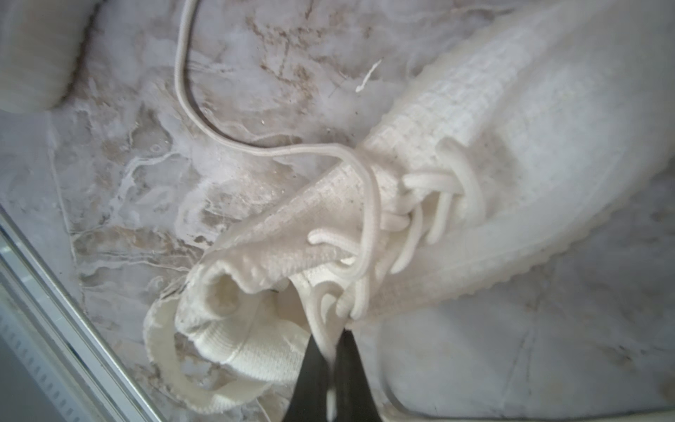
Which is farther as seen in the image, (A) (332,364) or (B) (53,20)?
(B) (53,20)

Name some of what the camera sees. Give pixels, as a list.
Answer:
- lace (321, 314)

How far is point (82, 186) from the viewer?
190 millimetres

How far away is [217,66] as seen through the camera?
142mm

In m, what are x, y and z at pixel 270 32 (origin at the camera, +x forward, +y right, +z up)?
(0.131, -0.034, 0.091)

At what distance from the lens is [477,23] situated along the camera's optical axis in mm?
106

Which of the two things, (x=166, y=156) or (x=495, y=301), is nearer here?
(x=495, y=301)

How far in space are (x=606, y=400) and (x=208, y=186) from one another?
0.25 m

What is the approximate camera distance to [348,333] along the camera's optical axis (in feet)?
0.29

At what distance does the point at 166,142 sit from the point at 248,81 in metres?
0.07

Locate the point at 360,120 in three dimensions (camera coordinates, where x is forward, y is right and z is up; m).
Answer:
(0.127, 0.015, 0.044)

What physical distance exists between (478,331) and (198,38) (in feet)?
0.74

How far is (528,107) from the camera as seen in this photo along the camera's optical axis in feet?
0.27

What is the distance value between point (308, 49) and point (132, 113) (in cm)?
13.2

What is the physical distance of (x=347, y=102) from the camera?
0.13 meters

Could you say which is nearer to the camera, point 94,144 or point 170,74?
point 170,74

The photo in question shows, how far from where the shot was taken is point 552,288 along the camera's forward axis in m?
0.12

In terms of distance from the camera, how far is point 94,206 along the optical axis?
19.1 centimetres
